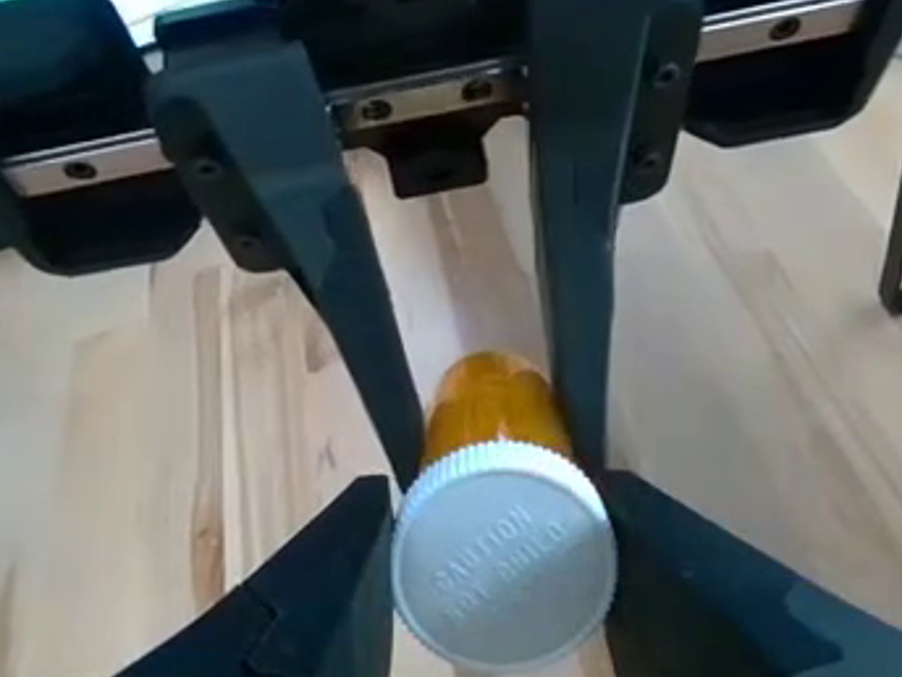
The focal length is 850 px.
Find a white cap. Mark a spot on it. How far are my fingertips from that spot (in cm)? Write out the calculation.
Where the fingertips would meet: at (502, 507), depth: about 10.9 cm
White cap: at (502, 565), depth: about 9.2 cm
Forward = object depth - fingertip depth = 9.2 - 10.9 = -1.7 cm
Right of the fingertips: about -0.2 cm
Down from the fingertips: about 0.3 cm
Straight-line distance = sqrt(forward^2 + right^2 + down^2) = sqrt((-1.7)^2 + (-0.2)^2 + 0.3^2) = 1.7 cm
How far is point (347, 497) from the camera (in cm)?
9.8
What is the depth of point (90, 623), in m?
0.355
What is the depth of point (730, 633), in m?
0.067
